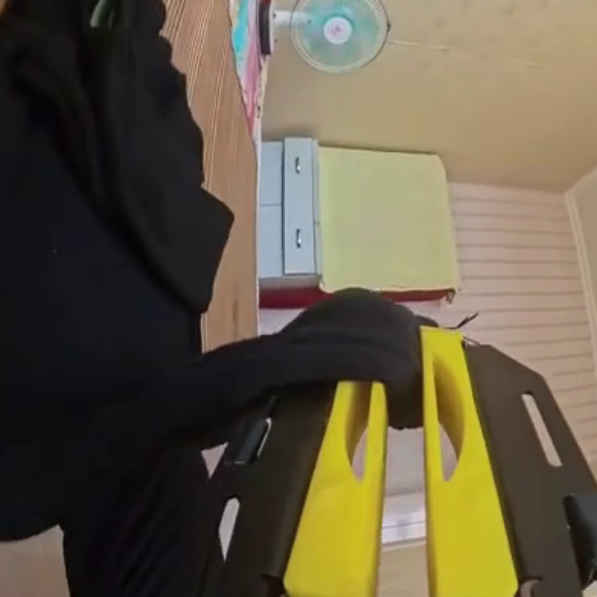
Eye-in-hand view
Could you work out the distance between point (477,261) and point (209,111)?
a: 6.80 m
b: 2.65 m
c: 4.24 m
Answer:
b
Could you work out the distance between point (306,280) and point (419,75)?
a: 2.32 m
b: 0.70 m
c: 1.27 m
Answer:
c
Could you work out the distance between point (513,311) and point (532,264)?
a: 0.91 m
b: 0.45 m
Answer:
b
depth from camera for point (419,75)
a: 2.06 m
b: 2.90 m
Answer:
a
